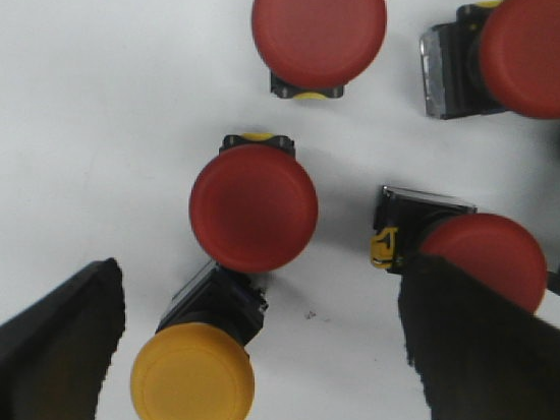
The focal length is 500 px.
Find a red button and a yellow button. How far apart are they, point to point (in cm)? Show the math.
Red button: pixel (320, 12), depth ≈ 14.0 cm
Yellow button: pixel (191, 373), depth ≈ 15.2 cm
Offset in the image plane ≈ 11.2 cm
Depth offset = 15.2 - 14.0 = 1.2 cm
Total distance = sqrt(offset in the image plane^2 + depth offset^2) = sqrt(11.2^2 + 1.2^2) = 11.3 cm
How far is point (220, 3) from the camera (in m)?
0.214
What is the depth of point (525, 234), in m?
0.146
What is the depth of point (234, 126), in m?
0.220
